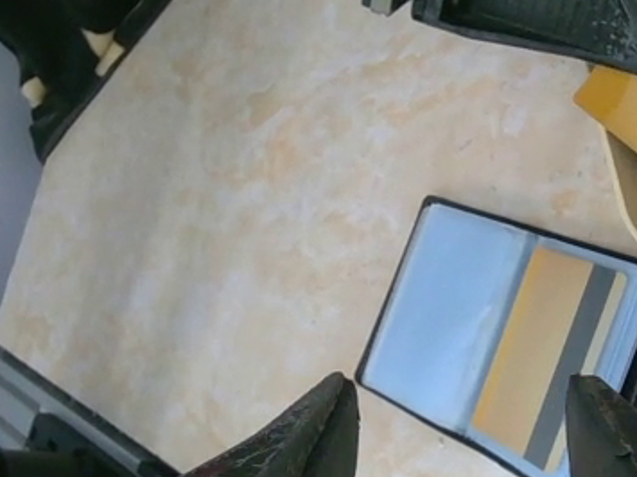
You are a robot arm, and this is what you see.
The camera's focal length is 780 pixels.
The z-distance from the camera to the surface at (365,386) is 38.9cm.
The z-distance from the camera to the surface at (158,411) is 54.8cm.
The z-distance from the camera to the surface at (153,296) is 59.1cm.
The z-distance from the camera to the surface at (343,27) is 49.8cm.
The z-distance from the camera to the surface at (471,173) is 38.8cm.
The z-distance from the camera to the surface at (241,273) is 51.5cm.
